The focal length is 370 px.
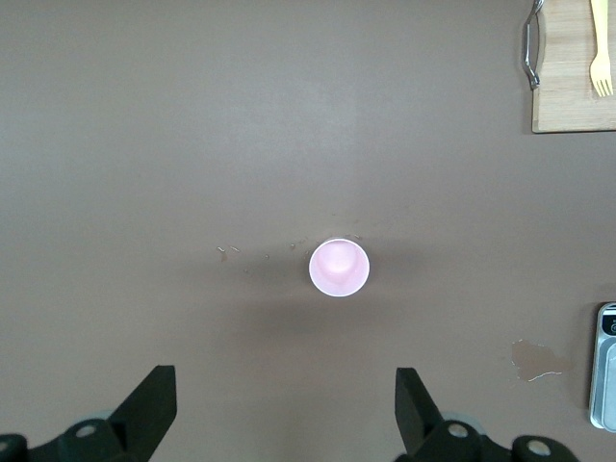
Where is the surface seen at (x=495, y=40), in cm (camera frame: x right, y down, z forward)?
(25.4, -26.9, 51.1)

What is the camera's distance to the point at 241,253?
55.8 centimetres

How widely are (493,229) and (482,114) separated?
0.549ft

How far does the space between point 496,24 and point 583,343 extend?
0.493 m

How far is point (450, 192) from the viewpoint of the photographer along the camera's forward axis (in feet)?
1.780

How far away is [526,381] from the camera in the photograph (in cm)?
58.5

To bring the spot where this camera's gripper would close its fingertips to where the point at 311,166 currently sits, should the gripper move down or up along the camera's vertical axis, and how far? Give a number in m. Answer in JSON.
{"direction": "up", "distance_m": 0.162}

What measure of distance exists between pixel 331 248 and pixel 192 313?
0.778ft

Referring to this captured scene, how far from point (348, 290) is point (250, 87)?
313mm

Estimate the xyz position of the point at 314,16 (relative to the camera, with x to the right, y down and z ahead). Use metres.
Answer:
(0.004, -0.300, 0.508)

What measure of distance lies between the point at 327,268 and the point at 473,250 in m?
0.220

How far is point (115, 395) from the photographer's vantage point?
0.593 m

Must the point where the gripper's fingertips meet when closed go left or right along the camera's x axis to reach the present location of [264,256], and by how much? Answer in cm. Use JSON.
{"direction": "left", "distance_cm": 6.0}

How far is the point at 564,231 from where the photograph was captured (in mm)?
549

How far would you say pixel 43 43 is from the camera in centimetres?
51.5

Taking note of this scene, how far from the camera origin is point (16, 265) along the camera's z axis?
0.562m

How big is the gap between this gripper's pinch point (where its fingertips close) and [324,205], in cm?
39.8

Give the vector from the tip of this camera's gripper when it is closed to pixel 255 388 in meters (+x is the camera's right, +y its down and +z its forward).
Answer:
(-0.078, 0.181, 0.425)

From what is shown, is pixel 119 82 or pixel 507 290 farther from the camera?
pixel 507 290

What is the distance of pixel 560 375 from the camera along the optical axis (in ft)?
1.913

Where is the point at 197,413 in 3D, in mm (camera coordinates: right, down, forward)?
(-182, 287, 597)

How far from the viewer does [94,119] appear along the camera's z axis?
529mm

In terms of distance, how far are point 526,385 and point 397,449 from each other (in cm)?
22.8

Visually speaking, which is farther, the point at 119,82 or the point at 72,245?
the point at 72,245
